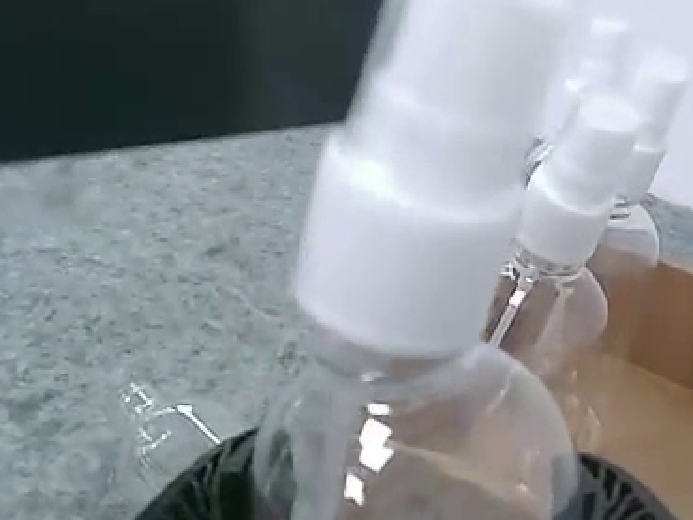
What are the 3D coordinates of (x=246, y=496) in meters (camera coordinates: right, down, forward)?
(-0.013, 0.032, 0.117)

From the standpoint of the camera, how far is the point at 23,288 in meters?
0.362

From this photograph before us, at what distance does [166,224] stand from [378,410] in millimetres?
315

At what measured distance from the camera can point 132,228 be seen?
0.402m

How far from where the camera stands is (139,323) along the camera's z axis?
13.63 inches

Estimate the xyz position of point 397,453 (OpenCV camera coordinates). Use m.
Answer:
(0.006, 0.024, 0.106)

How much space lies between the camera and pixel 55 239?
1.282ft

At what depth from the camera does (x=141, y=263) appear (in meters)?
0.378

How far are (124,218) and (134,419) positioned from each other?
13.0cm

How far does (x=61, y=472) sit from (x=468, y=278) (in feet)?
0.742

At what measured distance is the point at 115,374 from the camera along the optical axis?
0.324 m

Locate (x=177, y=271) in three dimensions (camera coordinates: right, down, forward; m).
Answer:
(-0.072, 0.005, 0.375)

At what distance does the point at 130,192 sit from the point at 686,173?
348mm

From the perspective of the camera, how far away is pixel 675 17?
505 millimetres

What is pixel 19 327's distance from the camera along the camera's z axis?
1.125ft

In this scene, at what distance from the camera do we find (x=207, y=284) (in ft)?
1.209
